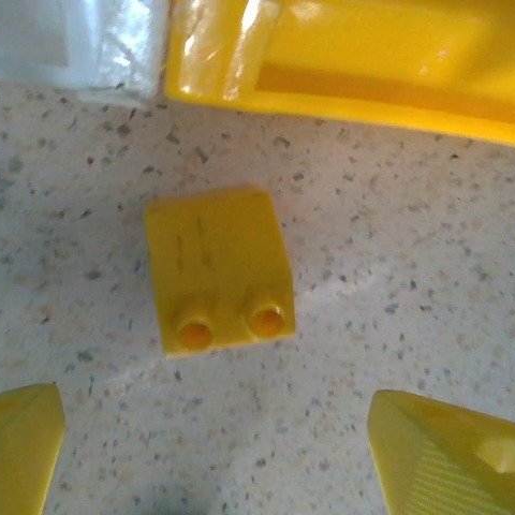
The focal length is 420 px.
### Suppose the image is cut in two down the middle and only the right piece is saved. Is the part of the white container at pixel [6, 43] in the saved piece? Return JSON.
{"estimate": "no"}

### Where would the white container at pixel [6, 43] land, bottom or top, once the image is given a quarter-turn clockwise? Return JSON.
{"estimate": "top"}

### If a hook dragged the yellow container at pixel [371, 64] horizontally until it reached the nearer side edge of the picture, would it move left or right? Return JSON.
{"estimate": "right"}

